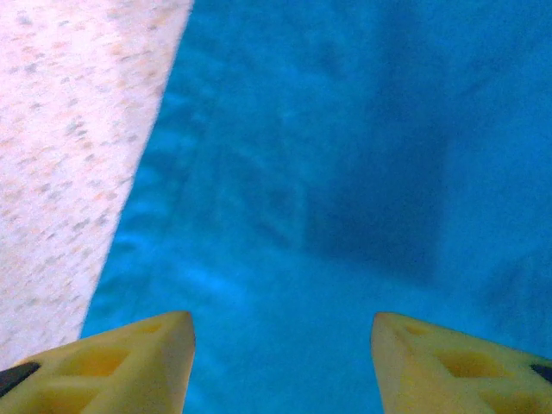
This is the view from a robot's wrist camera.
How far is the surface at column 528, row 138 from where the picture was taken? Roughly is fine. Reply in plain English. Looking through the camera, the surface at column 528, row 138 is about 100 mm away.
Say which is more distant from the camera: the surface at column 166, row 378 or the surface at column 263, row 151. Reply in plain English. Depth comparison of the surface at column 166, row 378 and the surface at column 263, row 151: the farther is the surface at column 263, row 151.
From this vantage point, how far off is the surface at column 224, row 297? Roughly is fine. Reply in plain English. Seen from the camera, the surface at column 224, row 297 lies at a depth of 127 mm.
Any idea how far the surface at column 263, row 151 is from the surface at column 528, row 138? Roughly is fine. Reply in plain English. Taking depth into account, the surface at column 263, row 151 and the surface at column 528, row 138 are 82 mm apart.
How distant is the surface at column 224, row 297 from the surface at column 207, row 29? Roughly is fine. Reply in plain English. The estimated distance from the surface at column 224, row 297 to the surface at column 207, row 29 is 98 mm.
the depth at the surface at column 61, row 76? Roughly is fine. Reply in plain English. From the viewpoint of this photo, the surface at column 61, row 76 is 135 mm away.
how far away is the surface at column 150, row 77 from the camera in this shot
Roughly is fine. Reply in plain English. From the viewpoint of this photo, the surface at column 150, row 77 is 127 mm away.
Work out how far the surface at column 207, row 29 is from the camera's viewpoint. Roughly is fine. Reply in plain English. From the look of it, the surface at column 207, row 29 is 119 mm from the camera.
